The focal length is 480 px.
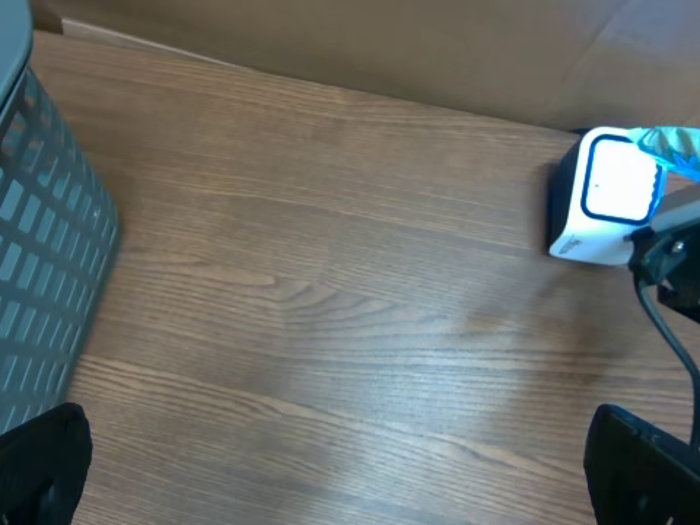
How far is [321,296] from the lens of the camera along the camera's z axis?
1.666 ft

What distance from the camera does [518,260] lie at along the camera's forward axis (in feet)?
1.740

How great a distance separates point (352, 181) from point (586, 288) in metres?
0.284

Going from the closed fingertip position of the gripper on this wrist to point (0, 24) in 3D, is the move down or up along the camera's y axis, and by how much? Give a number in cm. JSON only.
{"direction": "up", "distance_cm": 17.0}

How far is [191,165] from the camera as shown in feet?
1.797

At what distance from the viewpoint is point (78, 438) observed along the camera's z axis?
90 mm

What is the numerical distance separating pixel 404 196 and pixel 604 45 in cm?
24.3

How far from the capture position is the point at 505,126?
58.2 centimetres

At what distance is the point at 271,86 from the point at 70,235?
0.311 meters

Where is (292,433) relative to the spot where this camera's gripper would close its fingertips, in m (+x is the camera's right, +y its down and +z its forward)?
(-0.052, 0.135, 0.369)

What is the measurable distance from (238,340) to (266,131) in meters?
0.250

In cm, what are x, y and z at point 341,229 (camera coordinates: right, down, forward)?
(-1.0, -3.7, 53.2)

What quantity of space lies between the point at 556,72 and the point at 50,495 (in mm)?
565

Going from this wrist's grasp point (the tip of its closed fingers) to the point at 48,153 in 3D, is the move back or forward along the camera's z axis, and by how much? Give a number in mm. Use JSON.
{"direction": "forward", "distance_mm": 237}

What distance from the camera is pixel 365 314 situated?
1.654 ft

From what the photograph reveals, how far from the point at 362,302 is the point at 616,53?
353 mm

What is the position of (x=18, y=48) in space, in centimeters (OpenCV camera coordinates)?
(-18.5, -11.9, 25.5)

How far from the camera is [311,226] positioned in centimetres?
53.1

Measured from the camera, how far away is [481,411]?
48.0 cm

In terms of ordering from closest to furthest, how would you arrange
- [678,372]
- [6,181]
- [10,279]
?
[6,181]
[10,279]
[678,372]

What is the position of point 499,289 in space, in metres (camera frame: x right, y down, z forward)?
(0.161, 0.029, 0.519)

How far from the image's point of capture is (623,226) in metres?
0.478

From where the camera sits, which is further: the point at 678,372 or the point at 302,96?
the point at 302,96

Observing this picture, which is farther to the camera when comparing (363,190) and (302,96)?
(302,96)

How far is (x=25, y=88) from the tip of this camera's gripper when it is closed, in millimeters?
319

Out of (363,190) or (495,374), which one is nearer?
(495,374)

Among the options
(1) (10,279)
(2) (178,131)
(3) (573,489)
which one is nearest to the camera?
(1) (10,279)
